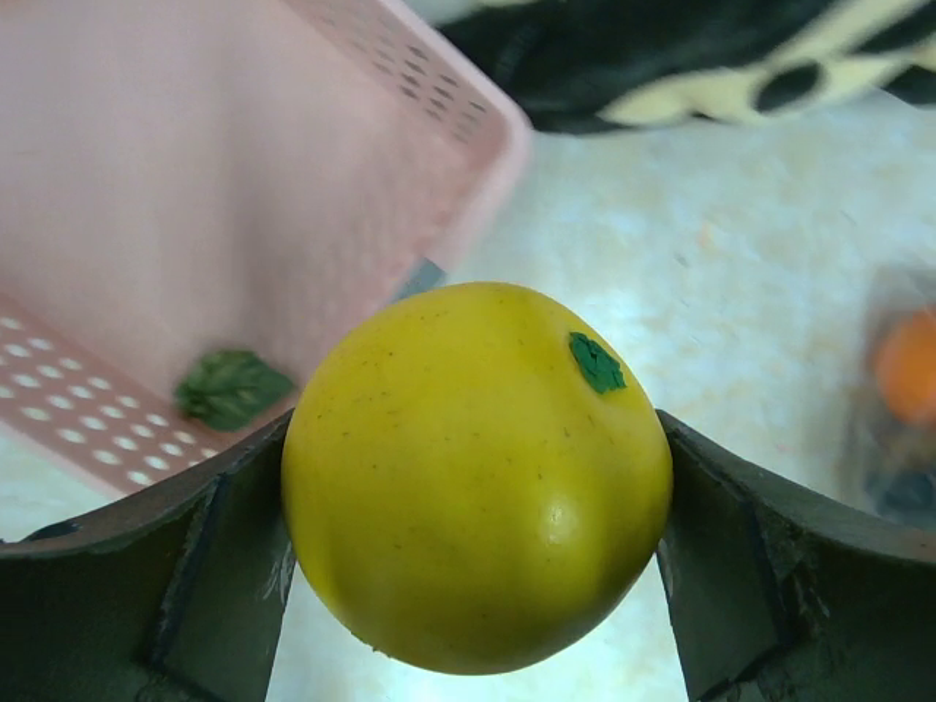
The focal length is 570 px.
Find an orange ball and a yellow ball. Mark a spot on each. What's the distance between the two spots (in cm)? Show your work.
Orange ball: at (904, 359), depth ~ 31.3 cm
Yellow ball: at (476, 497), depth ~ 8.7 cm
Difference across the image ~ 23.9 cm
Depth difference = 31.3 - 8.7 = 22.6 cm
Straight-line distance = sqrt(difference across the image**2 + depth difference**2) = sqrt(23.9**2 + 22.6**2) = 32.9 cm
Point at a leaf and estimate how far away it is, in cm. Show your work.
Pixel: (228, 388)
Edges: (200, 421), (261, 360)
Size in pixels = sqrt((261 - 200)**2 + (421 - 360)**2) = 86 px
Actual size ~ 4.3 cm
Distance = focal length * actual size / size in pixels = 570 * 4.3 / 86 = 28.5 cm
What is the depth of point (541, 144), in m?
0.294
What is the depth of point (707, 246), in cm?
31.6
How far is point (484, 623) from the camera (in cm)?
9.2
